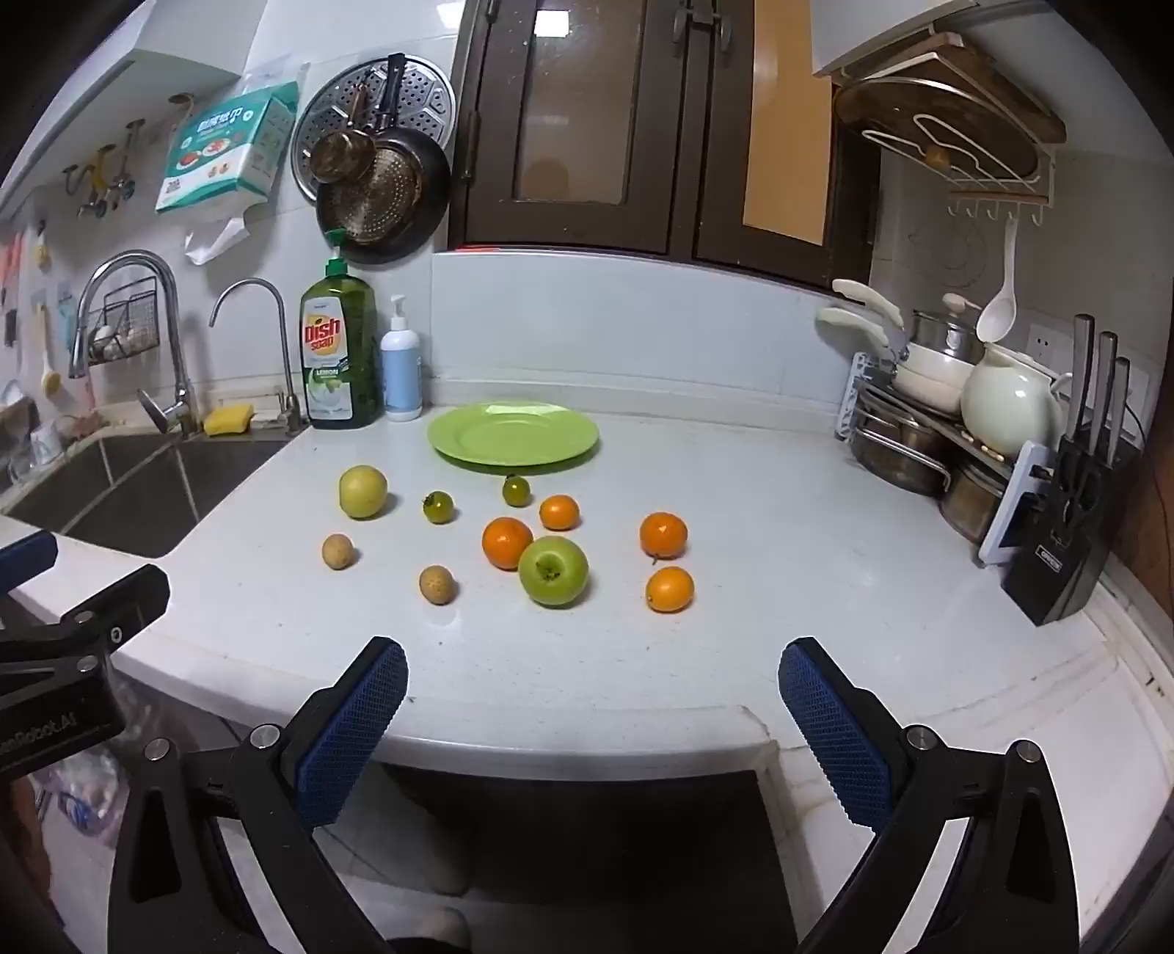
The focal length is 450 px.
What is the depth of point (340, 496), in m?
0.376
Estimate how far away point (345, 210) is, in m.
0.492
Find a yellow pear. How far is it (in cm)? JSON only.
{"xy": [362, 492], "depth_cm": 37.5}
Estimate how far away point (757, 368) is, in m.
0.694
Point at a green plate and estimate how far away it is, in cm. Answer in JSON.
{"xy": [514, 434], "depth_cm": 59.3}
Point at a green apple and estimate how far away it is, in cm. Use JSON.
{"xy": [555, 571], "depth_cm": 30.5}
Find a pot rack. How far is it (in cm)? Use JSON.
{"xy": [947, 426], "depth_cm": 46.9}
